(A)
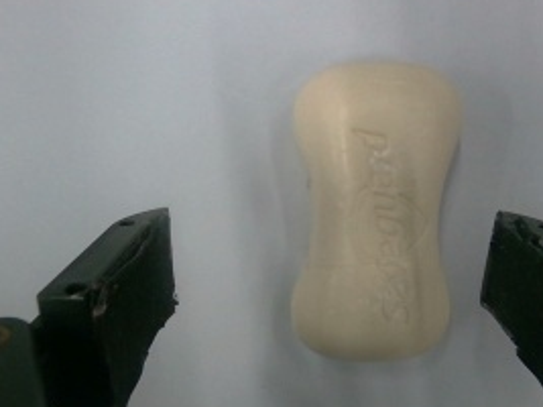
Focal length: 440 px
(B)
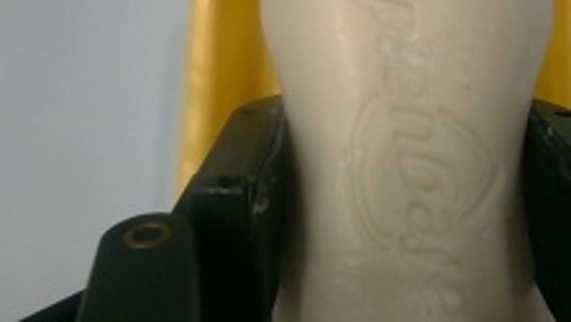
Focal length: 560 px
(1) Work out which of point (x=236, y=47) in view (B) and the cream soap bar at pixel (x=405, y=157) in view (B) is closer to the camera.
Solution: Closer: the cream soap bar at pixel (x=405, y=157) in view (B)
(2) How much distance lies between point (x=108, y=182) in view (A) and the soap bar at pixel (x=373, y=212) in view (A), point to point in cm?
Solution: ~9.3 cm
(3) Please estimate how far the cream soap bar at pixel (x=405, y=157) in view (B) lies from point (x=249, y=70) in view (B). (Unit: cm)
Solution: Looks like 8.0 cm.
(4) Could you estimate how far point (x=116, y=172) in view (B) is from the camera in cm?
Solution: That's 16.3 cm.
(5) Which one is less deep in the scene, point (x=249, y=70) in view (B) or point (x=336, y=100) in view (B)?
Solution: Closer: point (x=336, y=100) in view (B)
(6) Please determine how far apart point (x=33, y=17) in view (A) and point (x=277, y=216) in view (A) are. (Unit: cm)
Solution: I get 10.6 cm.
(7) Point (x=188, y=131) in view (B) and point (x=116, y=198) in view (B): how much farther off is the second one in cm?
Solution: I'd say 3.4 cm.
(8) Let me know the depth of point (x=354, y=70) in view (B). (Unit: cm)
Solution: Maybe 7.1 cm.
